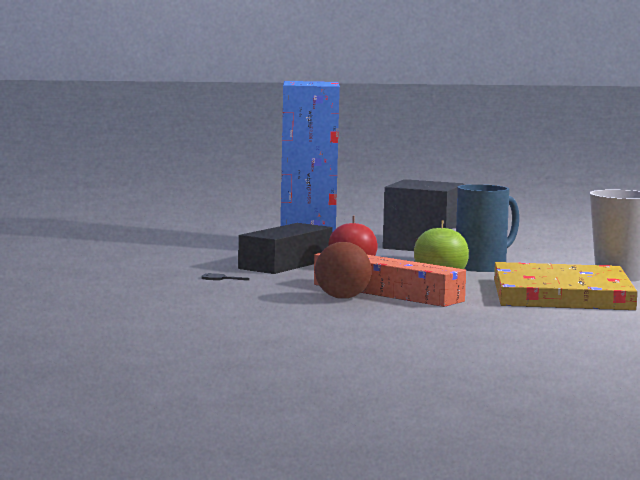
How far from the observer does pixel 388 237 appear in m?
2.316

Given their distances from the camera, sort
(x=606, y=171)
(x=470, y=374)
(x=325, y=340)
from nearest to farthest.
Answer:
(x=470, y=374), (x=325, y=340), (x=606, y=171)

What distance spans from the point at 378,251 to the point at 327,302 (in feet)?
1.201

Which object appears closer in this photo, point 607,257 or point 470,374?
point 470,374

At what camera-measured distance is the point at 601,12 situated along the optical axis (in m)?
5.648

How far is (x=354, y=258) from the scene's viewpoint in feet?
6.358

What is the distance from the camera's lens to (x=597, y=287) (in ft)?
6.400

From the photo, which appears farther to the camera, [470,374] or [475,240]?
[475,240]

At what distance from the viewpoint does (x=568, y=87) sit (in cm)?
558.2

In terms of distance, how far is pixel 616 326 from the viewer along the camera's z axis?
1851mm

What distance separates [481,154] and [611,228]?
142.6cm

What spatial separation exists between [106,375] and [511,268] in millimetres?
657

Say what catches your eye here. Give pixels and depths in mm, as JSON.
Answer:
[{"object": "box", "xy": [417, 210], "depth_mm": 2296}]

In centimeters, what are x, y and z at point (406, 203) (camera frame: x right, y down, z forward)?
(11.9, -5.0, 230.0)

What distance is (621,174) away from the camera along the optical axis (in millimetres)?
3233

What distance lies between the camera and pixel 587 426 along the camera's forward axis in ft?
4.733

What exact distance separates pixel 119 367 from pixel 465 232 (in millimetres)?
684

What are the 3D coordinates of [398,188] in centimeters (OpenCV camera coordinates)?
(10.8, -7.1, 230.0)
